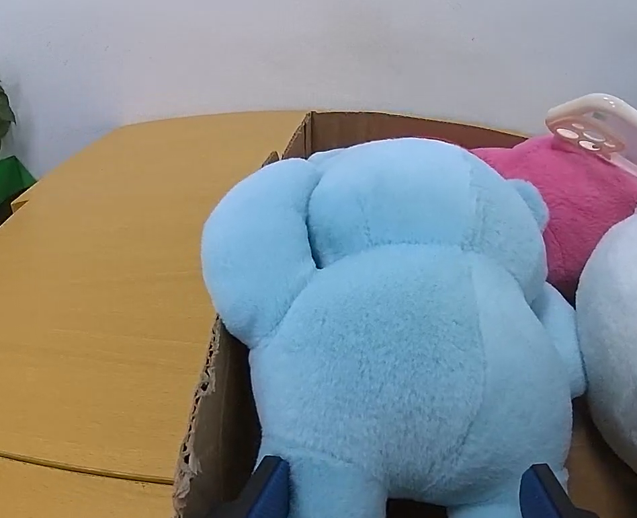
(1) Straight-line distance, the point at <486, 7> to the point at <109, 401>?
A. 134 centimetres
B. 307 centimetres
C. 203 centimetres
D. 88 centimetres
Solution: D
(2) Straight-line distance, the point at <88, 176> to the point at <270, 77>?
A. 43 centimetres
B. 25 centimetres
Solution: A
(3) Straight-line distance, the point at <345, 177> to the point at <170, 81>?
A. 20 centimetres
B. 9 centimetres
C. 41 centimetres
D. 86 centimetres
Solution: D
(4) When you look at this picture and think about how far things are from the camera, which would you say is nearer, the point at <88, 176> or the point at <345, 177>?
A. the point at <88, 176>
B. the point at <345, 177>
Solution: B
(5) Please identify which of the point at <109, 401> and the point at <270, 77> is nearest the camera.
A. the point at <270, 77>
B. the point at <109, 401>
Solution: B
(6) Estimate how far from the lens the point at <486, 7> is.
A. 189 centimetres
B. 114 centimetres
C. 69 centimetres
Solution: C
